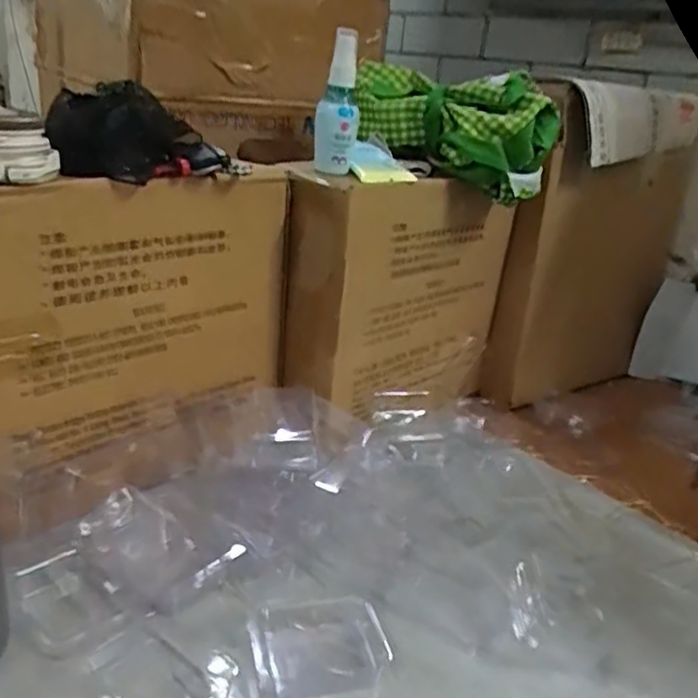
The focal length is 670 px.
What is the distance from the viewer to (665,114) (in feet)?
2.664

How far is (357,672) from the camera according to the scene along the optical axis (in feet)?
1.421

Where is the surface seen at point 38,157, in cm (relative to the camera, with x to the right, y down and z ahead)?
(-20.4, -12.6, 44.2)

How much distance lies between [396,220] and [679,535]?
395mm

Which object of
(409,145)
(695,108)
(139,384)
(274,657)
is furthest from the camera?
(695,108)

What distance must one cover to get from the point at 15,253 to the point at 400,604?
0.368 meters

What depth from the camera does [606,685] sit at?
0.447m

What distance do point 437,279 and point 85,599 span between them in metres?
0.438

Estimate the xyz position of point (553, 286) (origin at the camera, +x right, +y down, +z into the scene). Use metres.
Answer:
(0.246, -0.075, 0.807)

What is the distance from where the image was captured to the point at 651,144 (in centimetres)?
82.3

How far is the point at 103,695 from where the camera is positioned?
15.88 inches

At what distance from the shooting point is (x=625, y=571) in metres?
0.554

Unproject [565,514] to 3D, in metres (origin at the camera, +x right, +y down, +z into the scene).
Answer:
(0.201, 0.154, 0.623)

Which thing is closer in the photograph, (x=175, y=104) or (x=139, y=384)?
(x=139, y=384)

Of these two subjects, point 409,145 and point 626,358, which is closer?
point 409,145

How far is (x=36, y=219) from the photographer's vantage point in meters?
0.444

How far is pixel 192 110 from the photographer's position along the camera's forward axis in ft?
2.445

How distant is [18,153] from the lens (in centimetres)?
42.7

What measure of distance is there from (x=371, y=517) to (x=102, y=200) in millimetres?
329

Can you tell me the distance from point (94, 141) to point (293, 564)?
342 millimetres

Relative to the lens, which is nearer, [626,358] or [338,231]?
[338,231]

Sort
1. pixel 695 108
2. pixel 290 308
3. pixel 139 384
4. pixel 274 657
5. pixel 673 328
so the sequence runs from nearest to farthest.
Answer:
pixel 274 657 → pixel 139 384 → pixel 290 308 → pixel 695 108 → pixel 673 328

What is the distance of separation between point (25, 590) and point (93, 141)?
1.051 ft
